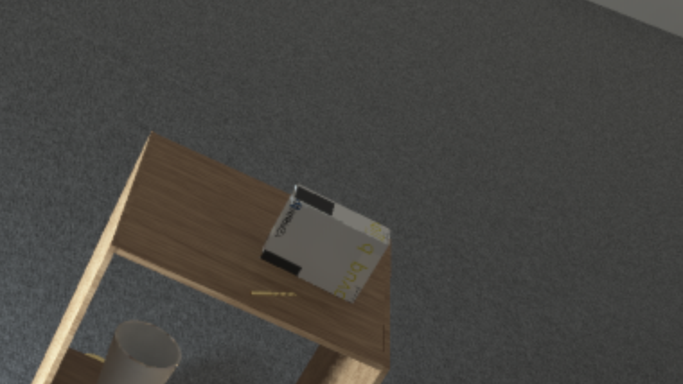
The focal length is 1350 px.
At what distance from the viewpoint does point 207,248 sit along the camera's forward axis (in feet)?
3.862

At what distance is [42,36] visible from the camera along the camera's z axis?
2.653m

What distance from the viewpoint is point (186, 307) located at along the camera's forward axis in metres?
2.113

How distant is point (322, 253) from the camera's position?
1196 mm
